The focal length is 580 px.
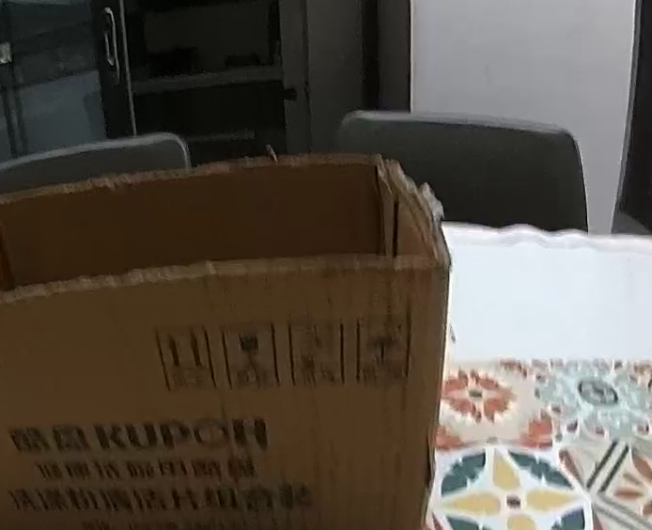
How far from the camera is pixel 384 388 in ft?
0.62

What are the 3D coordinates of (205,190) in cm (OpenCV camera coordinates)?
(-6.3, -4.2, 30.6)

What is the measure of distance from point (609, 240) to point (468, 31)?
87.5 cm

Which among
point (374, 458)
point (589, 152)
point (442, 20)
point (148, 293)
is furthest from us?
point (589, 152)

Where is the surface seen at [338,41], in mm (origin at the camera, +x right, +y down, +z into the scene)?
(34, -642, 1561)

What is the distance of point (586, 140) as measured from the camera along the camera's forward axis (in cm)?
143.9

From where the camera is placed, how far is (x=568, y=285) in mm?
532

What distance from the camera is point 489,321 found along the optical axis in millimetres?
457

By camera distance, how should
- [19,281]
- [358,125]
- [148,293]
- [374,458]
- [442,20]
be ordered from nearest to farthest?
[148,293] < [374,458] < [19,281] < [358,125] < [442,20]

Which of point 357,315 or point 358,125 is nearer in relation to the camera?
point 357,315

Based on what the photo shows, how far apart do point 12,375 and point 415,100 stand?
4.430ft

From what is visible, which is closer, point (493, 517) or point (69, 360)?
point (69, 360)

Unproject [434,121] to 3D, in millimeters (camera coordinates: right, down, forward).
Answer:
(155, -218, 833)

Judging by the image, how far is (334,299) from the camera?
0.17m

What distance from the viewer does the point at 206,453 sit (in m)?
0.20

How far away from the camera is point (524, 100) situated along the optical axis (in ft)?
4.60

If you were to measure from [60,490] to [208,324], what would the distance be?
0.336ft

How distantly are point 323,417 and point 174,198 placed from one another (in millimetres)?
165

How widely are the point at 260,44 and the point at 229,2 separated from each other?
13.08 inches

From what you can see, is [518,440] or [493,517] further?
[518,440]

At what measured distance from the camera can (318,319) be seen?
178 millimetres

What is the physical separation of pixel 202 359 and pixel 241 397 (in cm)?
1.9

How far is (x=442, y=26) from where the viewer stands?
1.33 m
